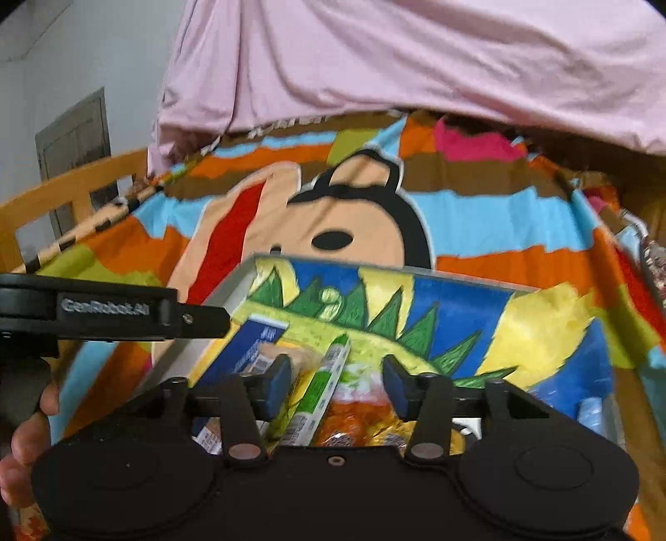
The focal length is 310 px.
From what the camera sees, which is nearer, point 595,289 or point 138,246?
point 595,289

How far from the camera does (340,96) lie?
0.481 metres

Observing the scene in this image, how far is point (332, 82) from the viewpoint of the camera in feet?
1.614

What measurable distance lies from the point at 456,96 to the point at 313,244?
1.144 feet

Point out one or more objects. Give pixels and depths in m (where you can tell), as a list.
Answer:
- wooden rail (71, 183)
- orange packet (354, 425): 0.177 m
- tray (375, 269): 0.306 m
- blue box (242, 354): 0.262 m
- green stick pack (329, 387): 0.198 m

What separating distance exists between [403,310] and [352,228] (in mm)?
129

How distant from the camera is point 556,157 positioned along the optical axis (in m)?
0.444

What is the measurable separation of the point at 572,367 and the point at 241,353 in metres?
0.292

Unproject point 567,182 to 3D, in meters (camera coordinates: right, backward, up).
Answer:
(0.344, -0.350, 0.155)

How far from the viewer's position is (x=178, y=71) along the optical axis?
56.9 centimetres

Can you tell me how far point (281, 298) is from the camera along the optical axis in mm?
322

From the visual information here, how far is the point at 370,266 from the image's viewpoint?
0.306 m

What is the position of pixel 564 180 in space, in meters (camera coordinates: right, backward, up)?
(0.343, -0.357, 0.160)

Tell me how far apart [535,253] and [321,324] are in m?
0.252

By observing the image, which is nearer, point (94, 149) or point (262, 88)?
point (262, 88)

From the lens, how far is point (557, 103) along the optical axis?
33.8 centimetres

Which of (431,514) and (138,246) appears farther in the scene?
(138,246)

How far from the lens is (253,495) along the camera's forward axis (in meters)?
0.044
